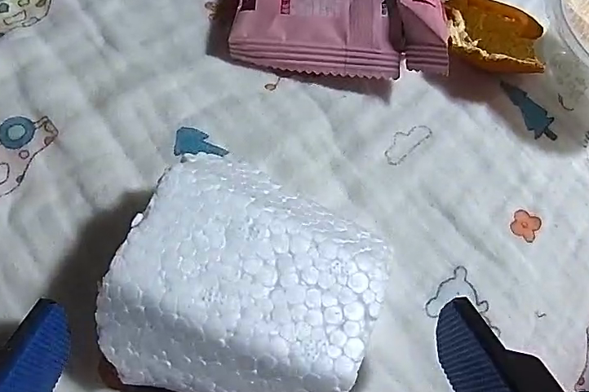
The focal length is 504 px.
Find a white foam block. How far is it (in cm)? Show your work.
Location: (243, 295)
Edges: (118, 248), (369, 341)
Size in pixels = sqrt((369 - 118)**2 + (341 - 248)**2) = 268 px
Real size ~ 6.0 cm
Distance from the camera = focal length * real size / size in pixels = 504 * 6.0 / 268 = 11.3 cm
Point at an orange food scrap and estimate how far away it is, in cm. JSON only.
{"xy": [496, 31], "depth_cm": 17.8}
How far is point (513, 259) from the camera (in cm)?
14.7
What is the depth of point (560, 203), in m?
0.158
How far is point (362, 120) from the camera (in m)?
0.167
